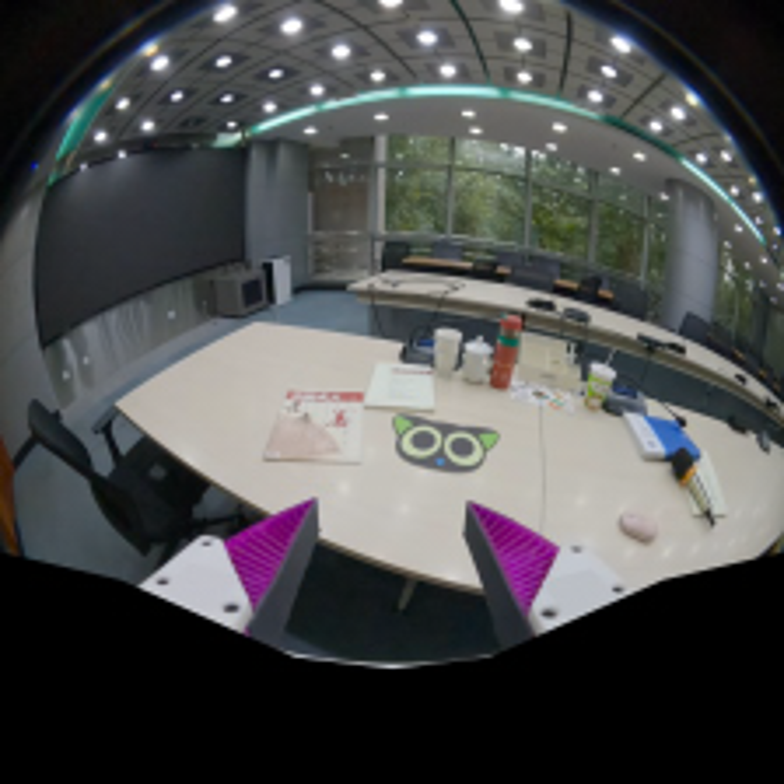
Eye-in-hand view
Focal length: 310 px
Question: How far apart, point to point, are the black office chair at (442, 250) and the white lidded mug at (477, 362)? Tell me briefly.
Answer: About 3966mm apart.

